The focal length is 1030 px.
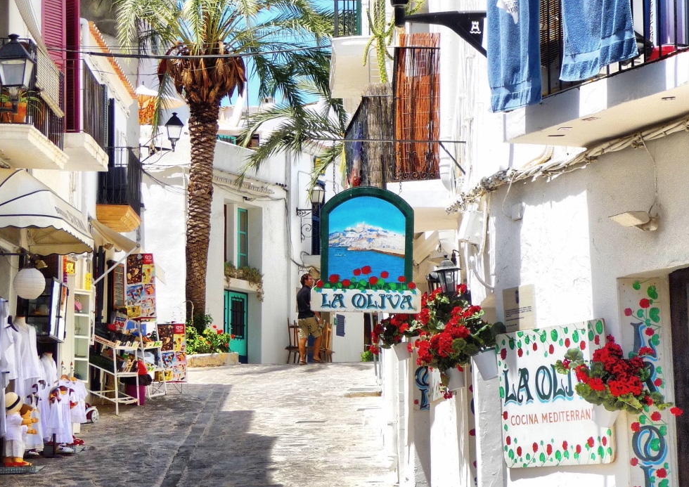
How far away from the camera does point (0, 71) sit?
1175 centimetres

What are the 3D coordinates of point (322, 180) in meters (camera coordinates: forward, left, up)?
(33.94, 0.73, 2.07)

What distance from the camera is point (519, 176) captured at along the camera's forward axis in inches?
318

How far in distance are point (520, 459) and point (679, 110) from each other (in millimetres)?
3144

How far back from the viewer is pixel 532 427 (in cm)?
767

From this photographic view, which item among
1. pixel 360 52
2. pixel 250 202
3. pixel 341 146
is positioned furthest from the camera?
pixel 250 202

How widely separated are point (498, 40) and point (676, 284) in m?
2.16

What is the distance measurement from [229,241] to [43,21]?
16804 mm

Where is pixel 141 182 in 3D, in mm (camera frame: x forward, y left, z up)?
(22664, 4471, 1348)

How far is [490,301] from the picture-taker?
30.3 feet

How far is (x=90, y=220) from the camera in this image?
59.6ft

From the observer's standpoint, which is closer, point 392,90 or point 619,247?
point 619,247

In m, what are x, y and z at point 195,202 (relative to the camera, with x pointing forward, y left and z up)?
(24.88, 3.62, 1.00)

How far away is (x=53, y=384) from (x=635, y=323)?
9.57m

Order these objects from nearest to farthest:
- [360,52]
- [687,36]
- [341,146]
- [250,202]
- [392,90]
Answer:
[687,36]
[392,90]
[360,52]
[341,146]
[250,202]

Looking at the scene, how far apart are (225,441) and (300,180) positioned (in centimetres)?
1983

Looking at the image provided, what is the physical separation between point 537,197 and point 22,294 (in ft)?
25.8

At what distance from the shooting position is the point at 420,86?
40.1 ft

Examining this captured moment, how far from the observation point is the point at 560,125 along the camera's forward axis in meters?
6.57

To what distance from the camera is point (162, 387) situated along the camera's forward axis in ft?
68.5

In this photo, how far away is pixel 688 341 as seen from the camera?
6.43 meters

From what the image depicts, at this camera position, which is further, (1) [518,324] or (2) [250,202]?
(2) [250,202]
